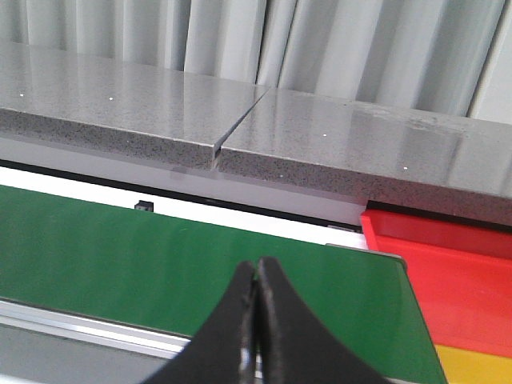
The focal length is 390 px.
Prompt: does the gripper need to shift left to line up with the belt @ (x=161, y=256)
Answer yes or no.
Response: Yes

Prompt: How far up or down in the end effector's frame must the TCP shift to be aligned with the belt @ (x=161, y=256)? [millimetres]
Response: down 104

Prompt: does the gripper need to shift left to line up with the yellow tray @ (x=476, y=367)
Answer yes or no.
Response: No

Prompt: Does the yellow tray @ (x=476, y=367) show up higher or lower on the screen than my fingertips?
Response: Lower

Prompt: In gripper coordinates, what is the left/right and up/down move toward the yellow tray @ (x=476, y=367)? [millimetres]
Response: right 184, down 193

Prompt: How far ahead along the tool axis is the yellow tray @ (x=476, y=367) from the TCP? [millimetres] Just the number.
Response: 163

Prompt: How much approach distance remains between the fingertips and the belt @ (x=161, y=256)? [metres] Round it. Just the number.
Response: 0.19

